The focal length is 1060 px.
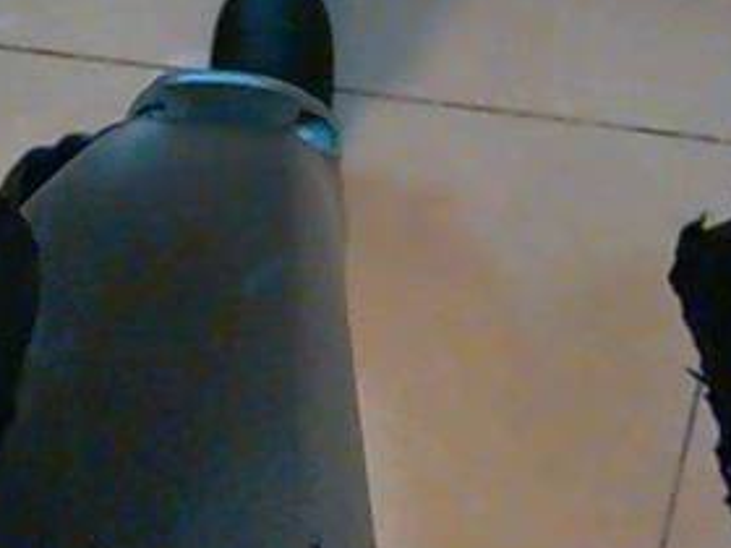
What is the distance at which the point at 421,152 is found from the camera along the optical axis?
580mm

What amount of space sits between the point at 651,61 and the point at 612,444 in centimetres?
22.4

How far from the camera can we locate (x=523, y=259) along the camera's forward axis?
1.978 feet

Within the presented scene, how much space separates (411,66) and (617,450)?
0.840 feet

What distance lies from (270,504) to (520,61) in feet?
1.560

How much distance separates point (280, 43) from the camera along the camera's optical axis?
0.528 metres

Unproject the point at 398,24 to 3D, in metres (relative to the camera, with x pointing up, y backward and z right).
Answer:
(0.132, -0.553, 0.017)

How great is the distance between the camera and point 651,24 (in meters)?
0.559

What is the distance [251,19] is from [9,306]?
1.507 feet

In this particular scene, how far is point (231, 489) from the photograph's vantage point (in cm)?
11.5

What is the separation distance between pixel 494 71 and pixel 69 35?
0.752 ft

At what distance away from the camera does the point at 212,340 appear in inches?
5.41

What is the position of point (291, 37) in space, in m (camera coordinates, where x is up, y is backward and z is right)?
(0.120, -0.529, -0.038)

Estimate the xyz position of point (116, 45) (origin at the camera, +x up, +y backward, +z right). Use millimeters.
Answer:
(122, -552, -134)

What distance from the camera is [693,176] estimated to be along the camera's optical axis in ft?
1.935

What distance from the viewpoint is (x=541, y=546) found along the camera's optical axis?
66.1 cm

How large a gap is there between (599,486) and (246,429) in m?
0.555

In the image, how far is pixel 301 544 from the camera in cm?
11.6
